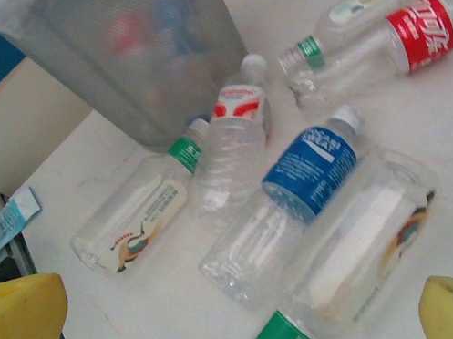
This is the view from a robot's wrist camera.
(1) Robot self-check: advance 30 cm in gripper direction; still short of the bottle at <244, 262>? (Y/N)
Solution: N
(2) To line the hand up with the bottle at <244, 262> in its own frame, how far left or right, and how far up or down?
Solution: right: 0.3 cm, down: 12.3 cm
